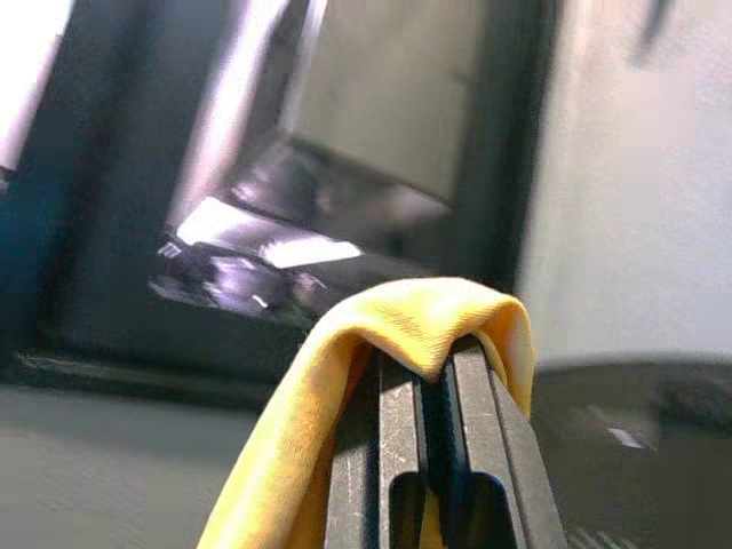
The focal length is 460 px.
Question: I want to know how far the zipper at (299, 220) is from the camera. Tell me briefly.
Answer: I can't tell, because I don't see any zipper.

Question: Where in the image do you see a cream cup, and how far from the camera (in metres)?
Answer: This image doesn't seem to have a cream cup in it.

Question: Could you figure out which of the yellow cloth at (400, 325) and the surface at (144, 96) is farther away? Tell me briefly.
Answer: The surface at (144, 96).

